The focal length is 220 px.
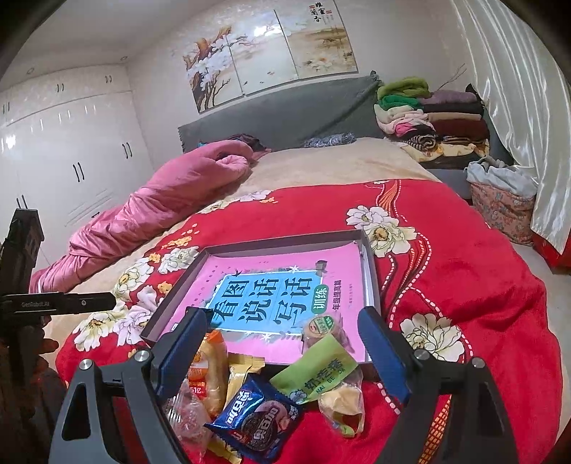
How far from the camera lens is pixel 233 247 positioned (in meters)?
0.408

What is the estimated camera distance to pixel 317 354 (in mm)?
159

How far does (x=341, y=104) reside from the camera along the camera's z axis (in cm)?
173.4

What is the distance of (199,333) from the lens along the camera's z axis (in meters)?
0.097

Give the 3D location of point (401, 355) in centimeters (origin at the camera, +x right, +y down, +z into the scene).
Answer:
(4.6, 4.7, 6.8)

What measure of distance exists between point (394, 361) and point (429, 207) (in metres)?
0.441

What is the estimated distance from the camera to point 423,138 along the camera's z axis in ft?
3.920

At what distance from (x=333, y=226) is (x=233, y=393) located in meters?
0.353

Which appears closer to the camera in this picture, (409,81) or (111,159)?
(409,81)

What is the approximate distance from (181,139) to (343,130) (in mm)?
1786

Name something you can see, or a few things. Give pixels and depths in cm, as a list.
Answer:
- shallow grey tray [257,247]: 39.8 cm
- blue Oreo pack [259,421]: 12.4 cm
- small round snack [321,326]: 20.4 cm
- grey headboard [286,108]: 188.5 cm
- green-wrapped pastry [321,372]: 15.3 cm
- orange packet [206,372]: 16.2 cm

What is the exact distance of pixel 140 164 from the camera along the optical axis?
240.6cm

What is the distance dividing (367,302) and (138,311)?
0.405m

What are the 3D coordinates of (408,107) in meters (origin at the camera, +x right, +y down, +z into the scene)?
(0.909, -0.945, 1.267)

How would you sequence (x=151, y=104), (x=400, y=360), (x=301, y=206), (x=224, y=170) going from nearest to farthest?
(x=400, y=360) < (x=301, y=206) < (x=224, y=170) < (x=151, y=104)

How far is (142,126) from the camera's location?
2373mm

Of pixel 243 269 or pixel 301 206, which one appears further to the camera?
pixel 301 206

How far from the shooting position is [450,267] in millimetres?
228
